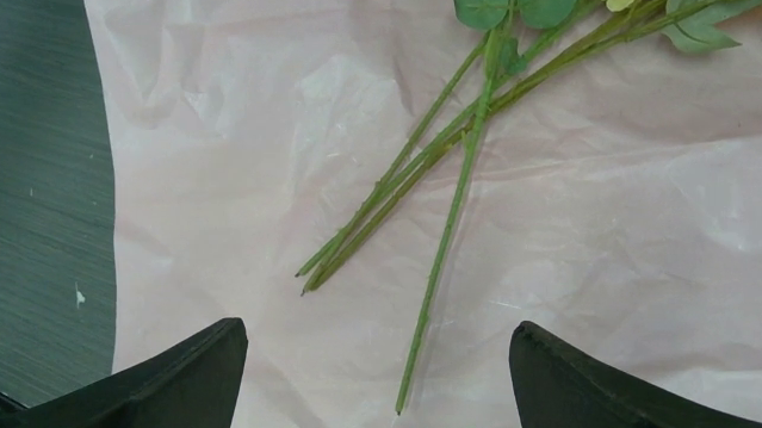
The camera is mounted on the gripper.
Aligning the TCP with the pink paper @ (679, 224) requires a shift to the right.
Measured along the approach axis, the fingertips are short of the pink paper by 14 cm.
